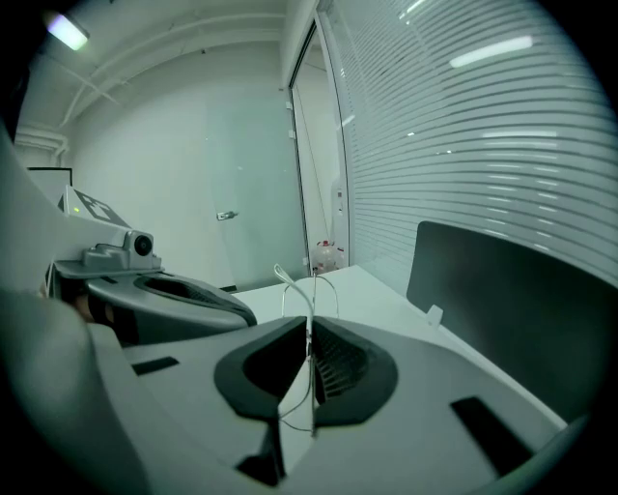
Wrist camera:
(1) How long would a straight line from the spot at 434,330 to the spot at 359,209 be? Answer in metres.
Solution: 0.467 metres
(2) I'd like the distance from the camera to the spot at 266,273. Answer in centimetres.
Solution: 148.3 centimetres
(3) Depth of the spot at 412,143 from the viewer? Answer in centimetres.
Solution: 26.4 centimetres
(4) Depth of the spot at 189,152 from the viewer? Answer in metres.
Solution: 1.016 metres
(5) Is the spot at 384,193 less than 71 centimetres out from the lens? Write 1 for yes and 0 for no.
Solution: 1
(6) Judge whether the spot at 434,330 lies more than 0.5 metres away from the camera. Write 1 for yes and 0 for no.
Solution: 0
